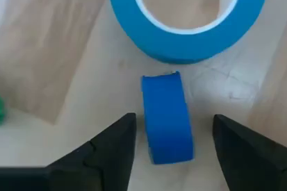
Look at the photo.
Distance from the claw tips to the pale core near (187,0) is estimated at 6cm.
